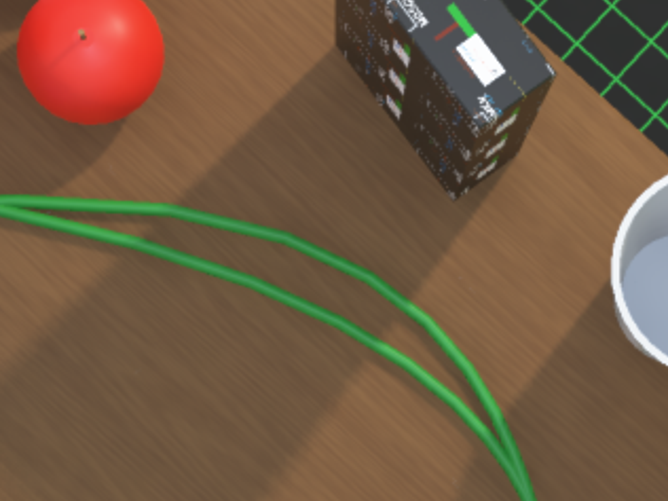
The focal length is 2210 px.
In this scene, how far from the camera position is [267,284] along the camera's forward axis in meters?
0.966

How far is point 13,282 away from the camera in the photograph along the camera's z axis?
97.1 cm

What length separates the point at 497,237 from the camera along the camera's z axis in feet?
3.196

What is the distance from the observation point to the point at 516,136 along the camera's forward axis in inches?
35.71

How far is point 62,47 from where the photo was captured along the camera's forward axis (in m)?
0.928
